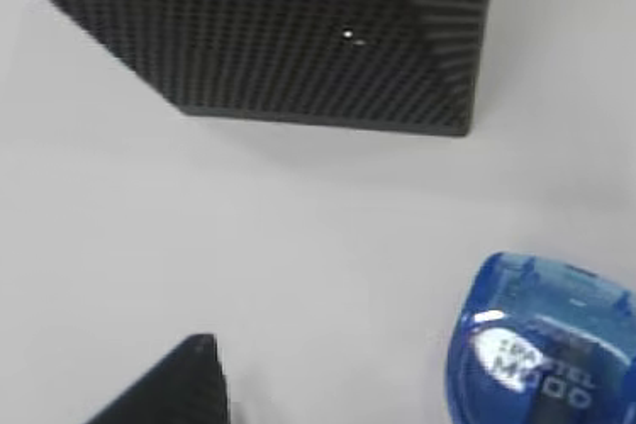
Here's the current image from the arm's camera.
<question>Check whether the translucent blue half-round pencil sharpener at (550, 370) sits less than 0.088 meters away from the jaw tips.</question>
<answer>yes</answer>
